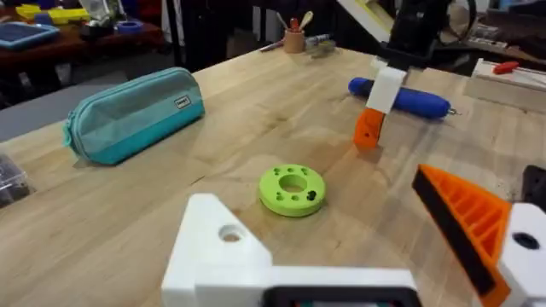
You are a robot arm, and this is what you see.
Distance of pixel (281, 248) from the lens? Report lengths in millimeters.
About 355 mm.

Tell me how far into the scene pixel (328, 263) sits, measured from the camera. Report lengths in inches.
About 13.4 in.

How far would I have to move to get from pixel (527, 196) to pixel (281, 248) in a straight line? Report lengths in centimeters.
About 34.2 cm.

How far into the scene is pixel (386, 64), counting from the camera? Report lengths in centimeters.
About 40.6 cm.

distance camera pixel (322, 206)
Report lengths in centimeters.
About 41.1 cm.

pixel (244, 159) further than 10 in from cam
Yes.

